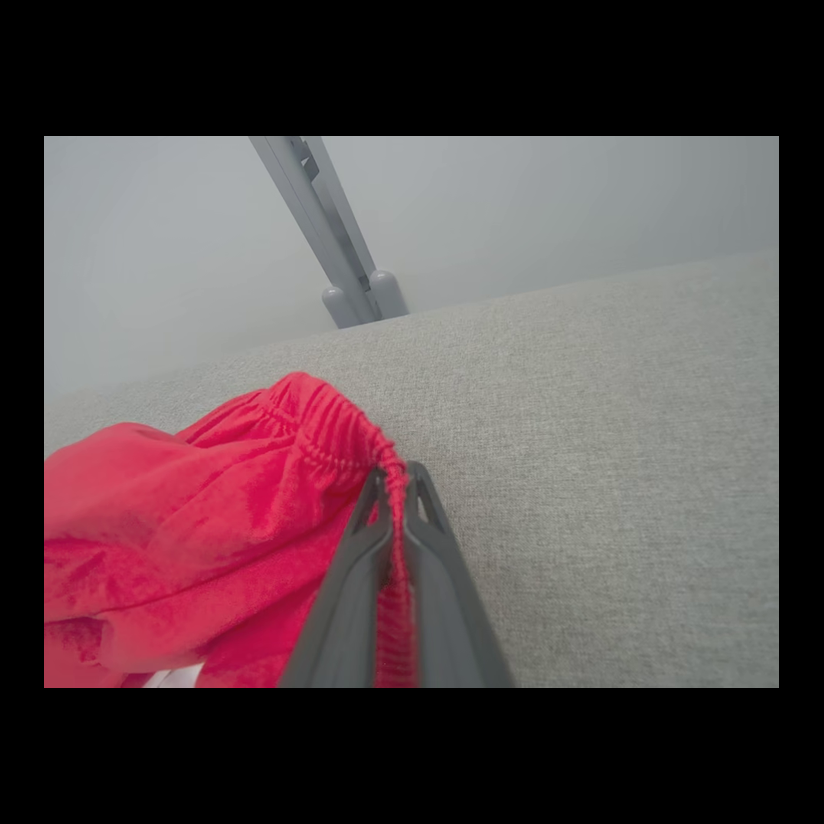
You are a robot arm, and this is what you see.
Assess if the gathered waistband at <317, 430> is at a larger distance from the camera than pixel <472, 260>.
Nope.
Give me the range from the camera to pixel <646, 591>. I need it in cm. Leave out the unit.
13.0
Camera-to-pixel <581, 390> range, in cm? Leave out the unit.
19.0
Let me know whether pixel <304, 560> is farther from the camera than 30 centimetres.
Nope.
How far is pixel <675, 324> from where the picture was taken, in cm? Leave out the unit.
20.4
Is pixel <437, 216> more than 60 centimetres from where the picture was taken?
Nope.
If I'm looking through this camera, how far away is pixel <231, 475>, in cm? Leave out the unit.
12.6
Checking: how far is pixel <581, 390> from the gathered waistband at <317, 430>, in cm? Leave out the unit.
13.3
